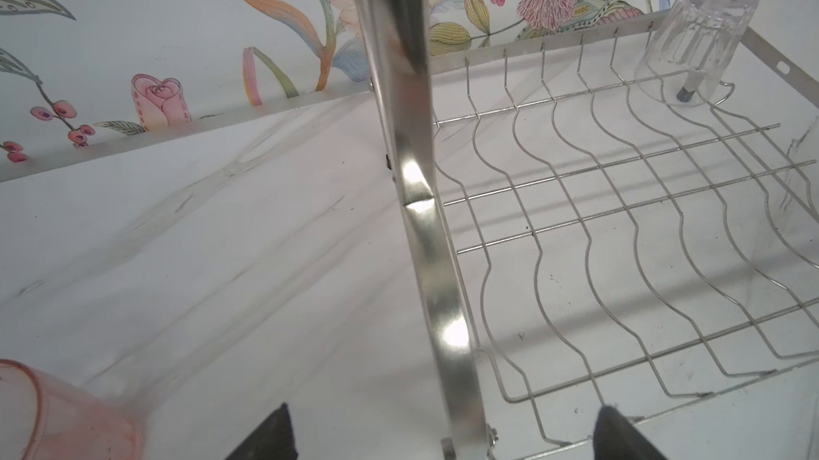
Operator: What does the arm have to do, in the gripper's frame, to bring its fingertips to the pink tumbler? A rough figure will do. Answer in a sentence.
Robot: Seen from the gripper's frame, the fingertips reach the pink tumbler by moving 17 centimetres to the left, 6 centimetres down and 4 centimetres forward.
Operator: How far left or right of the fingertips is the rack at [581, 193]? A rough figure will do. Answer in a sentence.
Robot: Lining my fingers up with the rack at [581, 193] takes a sideways move of 12 centimetres to the right.
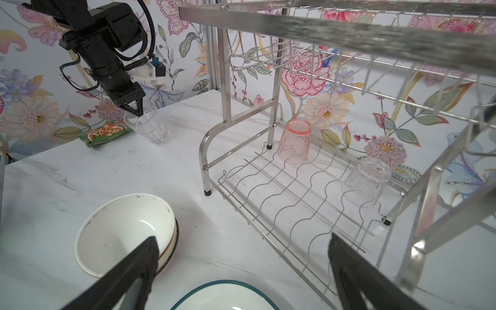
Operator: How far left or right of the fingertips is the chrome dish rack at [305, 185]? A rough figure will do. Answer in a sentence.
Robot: Lining my fingers up with the chrome dish rack takes a sideways move of 16 centimetres to the right.
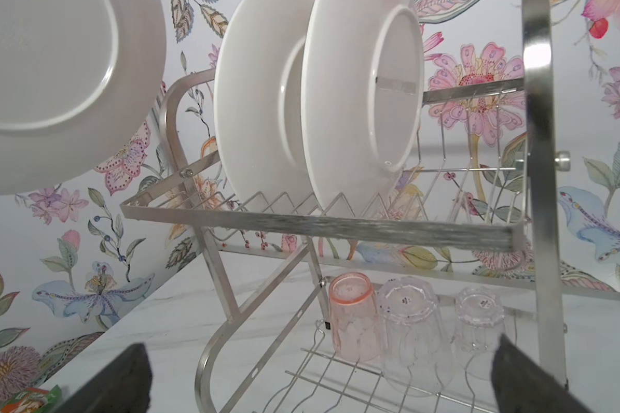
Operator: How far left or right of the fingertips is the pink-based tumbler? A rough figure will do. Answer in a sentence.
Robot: Lining my fingers up with the pink-based tumbler takes a sideways move of 5 centimetres to the right.
